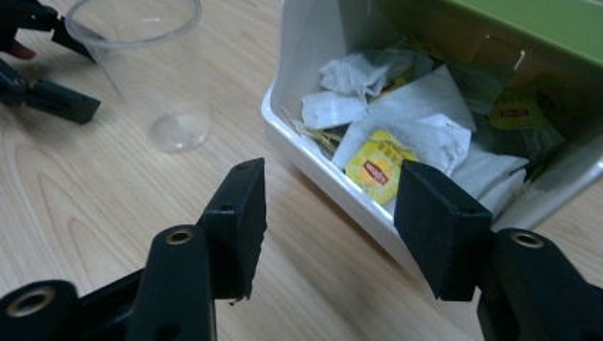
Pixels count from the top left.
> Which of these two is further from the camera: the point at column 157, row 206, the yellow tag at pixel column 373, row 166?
point at column 157, row 206
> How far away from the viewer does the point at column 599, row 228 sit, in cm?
20.7
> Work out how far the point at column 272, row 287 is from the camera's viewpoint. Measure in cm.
17.3
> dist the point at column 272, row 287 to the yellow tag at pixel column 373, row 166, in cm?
8.7
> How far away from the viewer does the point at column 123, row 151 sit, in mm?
228
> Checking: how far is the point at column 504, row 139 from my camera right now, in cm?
16.7
